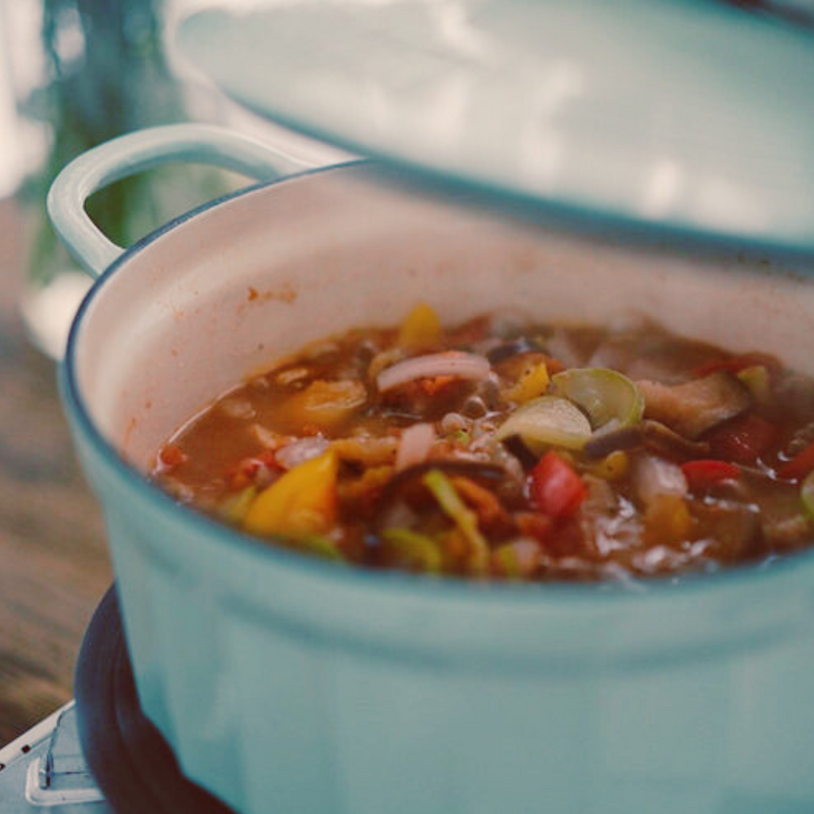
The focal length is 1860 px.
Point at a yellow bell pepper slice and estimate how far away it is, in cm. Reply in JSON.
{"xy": [298, 501], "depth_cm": 51.3}
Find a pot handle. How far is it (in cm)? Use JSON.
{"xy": [140, 160], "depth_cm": 56.6}
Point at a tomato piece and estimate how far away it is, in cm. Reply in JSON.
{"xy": [743, 439], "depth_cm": 58.9}
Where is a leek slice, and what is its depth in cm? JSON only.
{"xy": [547, 424], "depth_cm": 56.2}
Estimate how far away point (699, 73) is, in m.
0.427
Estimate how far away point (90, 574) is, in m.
0.705
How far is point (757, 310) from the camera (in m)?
0.634
